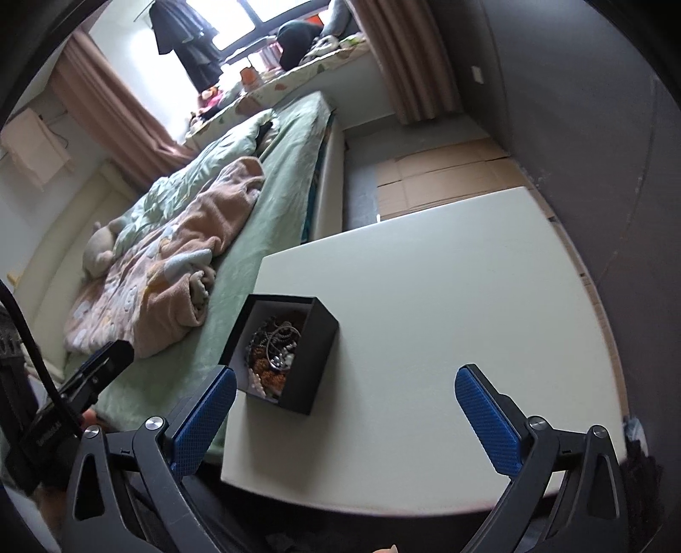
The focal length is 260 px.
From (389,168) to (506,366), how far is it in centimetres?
125.7

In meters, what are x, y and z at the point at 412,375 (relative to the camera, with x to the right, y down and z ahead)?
(0.066, 0.080, 0.239)

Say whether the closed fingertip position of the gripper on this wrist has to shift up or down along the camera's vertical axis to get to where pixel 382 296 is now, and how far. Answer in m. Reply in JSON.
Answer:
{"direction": "up", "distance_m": 0.033}

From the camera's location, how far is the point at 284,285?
385 millimetres

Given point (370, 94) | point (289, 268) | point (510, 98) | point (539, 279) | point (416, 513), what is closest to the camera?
point (416, 513)

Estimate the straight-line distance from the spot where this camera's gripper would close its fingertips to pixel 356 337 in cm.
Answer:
16.2

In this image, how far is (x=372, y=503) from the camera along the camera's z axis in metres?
0.18

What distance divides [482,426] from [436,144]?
1482 millimetres

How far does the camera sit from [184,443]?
0.06 meters

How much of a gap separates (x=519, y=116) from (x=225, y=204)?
1064 mm

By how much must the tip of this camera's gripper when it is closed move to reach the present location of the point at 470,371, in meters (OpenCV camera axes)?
(0.052, -0.004, -0.031)

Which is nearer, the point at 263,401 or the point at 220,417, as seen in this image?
the point at 220,417

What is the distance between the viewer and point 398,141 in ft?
4.47

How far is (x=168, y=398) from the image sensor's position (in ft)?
1.20

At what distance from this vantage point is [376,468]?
20.0 cm

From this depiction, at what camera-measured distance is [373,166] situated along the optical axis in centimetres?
130.1

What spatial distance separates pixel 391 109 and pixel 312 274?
5.284 ft

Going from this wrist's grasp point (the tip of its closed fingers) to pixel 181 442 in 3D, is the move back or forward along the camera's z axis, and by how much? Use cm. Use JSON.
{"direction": "back", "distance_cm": 6.8}

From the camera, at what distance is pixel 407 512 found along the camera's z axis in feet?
0.53

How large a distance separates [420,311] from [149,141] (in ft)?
7.26

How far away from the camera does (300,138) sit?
2.616 feet

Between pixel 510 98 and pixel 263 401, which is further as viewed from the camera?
pixel 510 98

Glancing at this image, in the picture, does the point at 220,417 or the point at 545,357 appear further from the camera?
the point at 545,357

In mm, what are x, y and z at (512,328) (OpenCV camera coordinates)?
(163, 34, 216)

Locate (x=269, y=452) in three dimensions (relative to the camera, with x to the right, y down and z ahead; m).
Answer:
(-0.085, 0.179, 0.247)

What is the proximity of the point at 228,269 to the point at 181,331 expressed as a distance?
0.15 meters

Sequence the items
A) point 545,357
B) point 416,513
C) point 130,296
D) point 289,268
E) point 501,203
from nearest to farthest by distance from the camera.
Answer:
1. point 416,513
2. point 545,357
3. point 501,203
4. point 289,268
5. point 130,296
